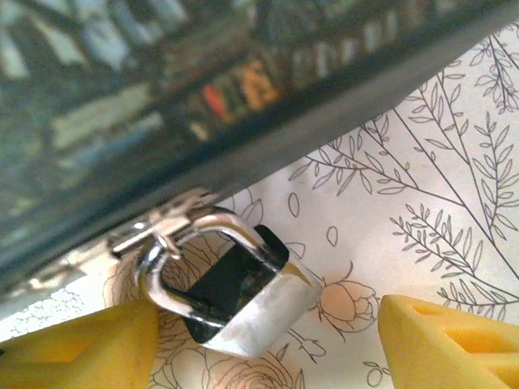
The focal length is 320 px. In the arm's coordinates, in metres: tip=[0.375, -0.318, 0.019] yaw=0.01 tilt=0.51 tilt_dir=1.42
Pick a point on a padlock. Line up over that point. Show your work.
Padlock: at (246, 300)
Going straight down, the gripper lands at: (268, 310)
Gap right in the image ≈ -0.006 m
Gap up in the image ≈ 0.008 m
Image right, in the arm's axes = (cos(yaw), sin(yaw)) = (cos(0.01), sin(0.01)) = (1.000, 0.010)
Image up, in the arm's axes = (-sin(yaw), cos(yaw)) = (-0.010, 1.000)
Move = gap right * image right + gap up * image up = -0.006 * (1.000, 0.010) + 0.008 * (-0.010, 1.000) = (-0.006, 0.008) m
Goal = tip + move = (0.375, -0.318) + (-0.006, 0.008) = (0.369, -0.310) m
Distance to move = sqrt((-0.006)^2 + 0.008^2) = 0.010 m
Lined up already (within 0.02 m)? 0.010 < 0.02, so yes
